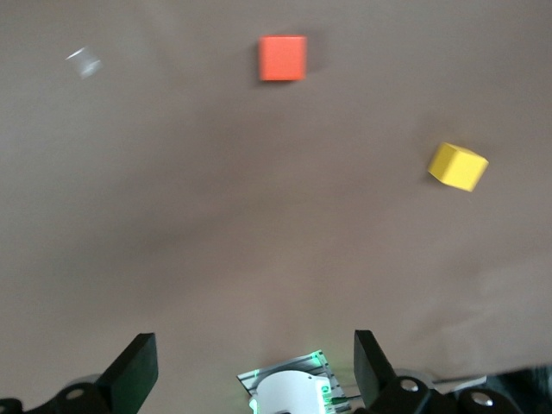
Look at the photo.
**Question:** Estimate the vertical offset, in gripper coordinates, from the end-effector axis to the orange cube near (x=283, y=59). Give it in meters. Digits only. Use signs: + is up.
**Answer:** 0.225

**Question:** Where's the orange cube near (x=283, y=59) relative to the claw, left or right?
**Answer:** right

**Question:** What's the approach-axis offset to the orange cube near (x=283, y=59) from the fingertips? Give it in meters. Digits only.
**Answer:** 0.262

